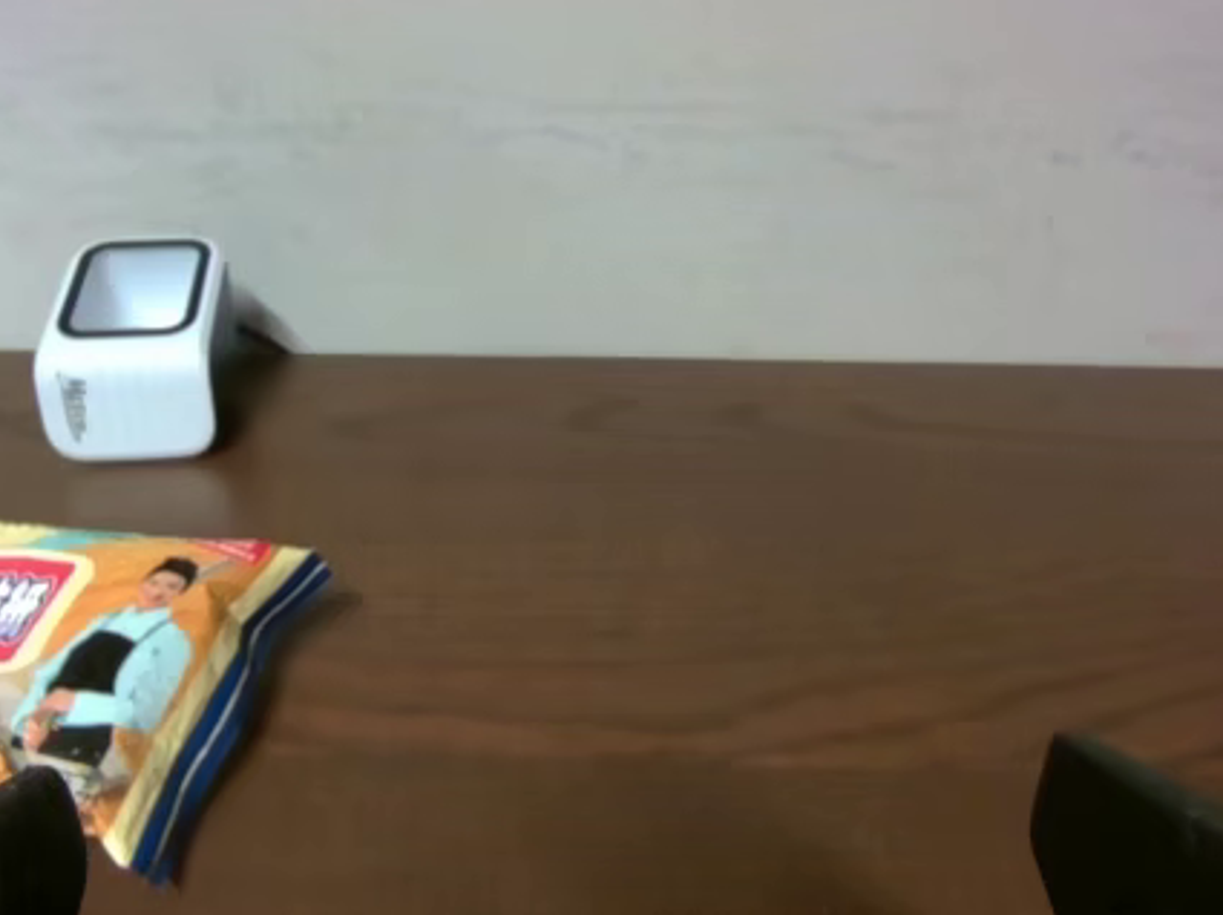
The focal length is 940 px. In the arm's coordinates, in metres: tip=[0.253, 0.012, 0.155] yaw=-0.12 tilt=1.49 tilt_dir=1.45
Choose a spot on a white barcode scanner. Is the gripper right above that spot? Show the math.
White barcode scanner: pixel (139, 340)
Where the gripper would land: below the image
Offset right in the image: about -0.206 m
Offset up in the image: about 0.382 m
Image right, in the arm's axes = (cos(yaw), sin(yaw)) = (cos(-0.12), sin(-0.12)) = (0.993, -0.120)
Image up, in the arm's axes = (-sin(yaw), cos(yaw)) = (0.120, 0.993)
Move = offset right * image right + offset up * image up = -0.206 * (0.993, -0.120) + 0.382 * (0.120, 0.993) = (-0.159, 0.404) m
Goal = tip + move = (0.253, 0.012) + (-0.159, 0.404) = (0.094, 0.416) m
Length of the move = sqrt((-0.159)^2 + 0.404^2) = 0.434 m
Lined up (within 0.02 m)? 0.434 >= 0.02, so no
